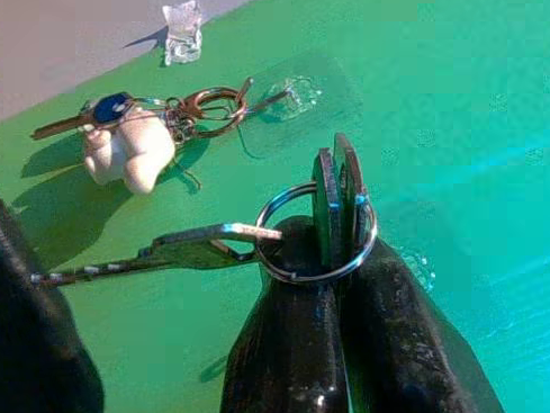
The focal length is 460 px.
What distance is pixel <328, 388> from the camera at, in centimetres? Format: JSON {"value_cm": 5.9}
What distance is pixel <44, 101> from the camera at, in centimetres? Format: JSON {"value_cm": 29.1}
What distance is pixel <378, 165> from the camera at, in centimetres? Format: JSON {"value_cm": 18.7}
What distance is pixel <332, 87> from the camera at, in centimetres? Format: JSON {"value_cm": 21.9}
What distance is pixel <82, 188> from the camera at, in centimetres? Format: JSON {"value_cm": 23.3}
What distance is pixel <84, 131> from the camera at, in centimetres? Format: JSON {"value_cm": 21.4}
